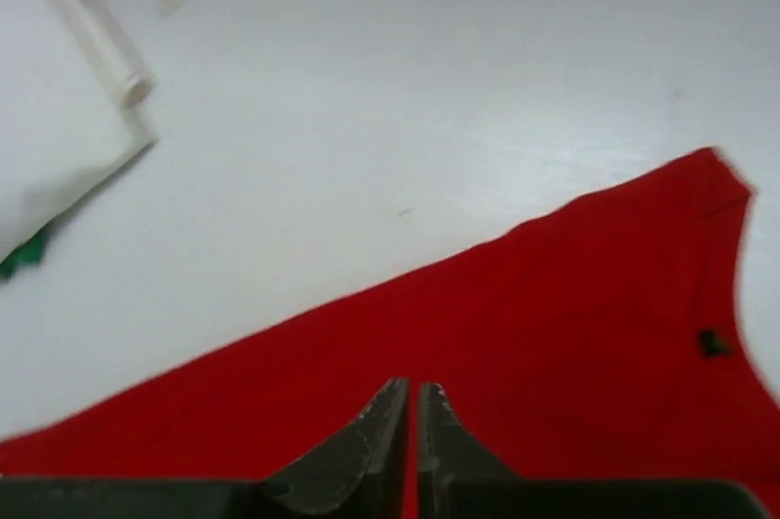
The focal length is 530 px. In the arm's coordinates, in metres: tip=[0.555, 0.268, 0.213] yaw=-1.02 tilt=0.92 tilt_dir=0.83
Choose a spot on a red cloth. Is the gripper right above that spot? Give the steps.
Red cloth: pixel (556, 331)
Going straight down, the gripper lands at: (531, 354)
Error right in the picture ≈ 0.015 m
Error up in the picture ≈ 0.015 m
Picture right, in the arm's axes = (cos(yaw), sin(yaw)) = (cos(-1.02), sin(-1.02)) = (0.523, -0.852)
Picture up, in the arm's axes = (-sin(yaw), cos(yaw)) = (0.852, 0.523)
Move = error right × picture right + error up × picture up = 0.015 × (0.523, -0.852) + 0.015 × (0.852, 0.523) = (0.021, -0.005) m
Target = tip + move = (0.555, 0.268) + (0.021, -0.005) = (0.576, 0.263) m
Length of the move = √(0.021² + (-0.005)²) = 0.022 m
Lined up (within 0.02 m)? 0.022 ≥ 0.02, so no
